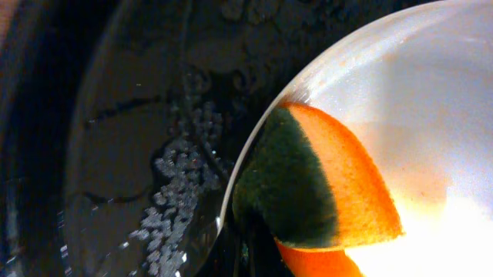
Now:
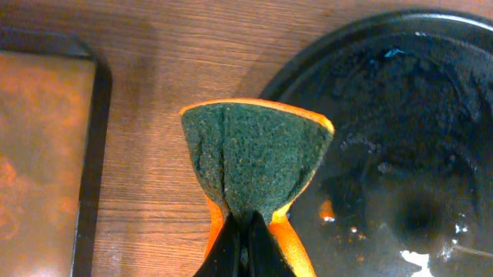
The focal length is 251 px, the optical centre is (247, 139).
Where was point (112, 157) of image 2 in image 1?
out of view
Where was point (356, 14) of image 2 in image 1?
out of view
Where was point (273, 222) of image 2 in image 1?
moved
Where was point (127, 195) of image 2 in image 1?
out of view
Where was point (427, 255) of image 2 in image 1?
out of view
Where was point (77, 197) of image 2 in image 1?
out of view
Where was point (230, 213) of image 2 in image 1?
on the gripper
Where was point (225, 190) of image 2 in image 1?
moved
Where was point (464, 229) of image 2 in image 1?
out of view
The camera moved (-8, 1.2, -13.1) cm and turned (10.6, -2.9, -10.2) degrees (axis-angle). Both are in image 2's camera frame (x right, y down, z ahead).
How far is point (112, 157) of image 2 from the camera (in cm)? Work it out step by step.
In image 1: out of view, so can't triangulate
Depth ~ 23.4 cm
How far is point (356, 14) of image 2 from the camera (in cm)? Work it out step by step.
In image 1: out of view, so can't triangulate
Depth ~ 24.9 cm
